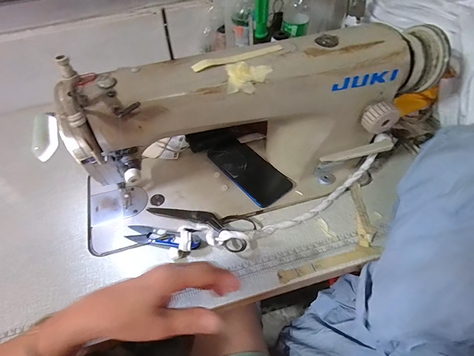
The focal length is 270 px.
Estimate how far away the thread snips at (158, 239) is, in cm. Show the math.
Opposite edges: (125, 236), (200, 245)
Actual span across the view ≈ 11.3 cm
Span in pixels = √((200 - 125)² + (245 - 236)²) = 76 px
Distance = focal length · actual span / span in pixels = 270 · 11.3 / 76 = 40.1 cm
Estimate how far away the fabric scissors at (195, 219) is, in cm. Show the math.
Opposite edges: (147, 208), (240, 252)
Actual span across the view ≈ 15.6 cm
Span in pixels = √((240 - 147)² + (252 - 208)²) = 103 px
Distance = focal length · actual span / span in pixels = 270 · 15.6 / 103 = 40.9 cm
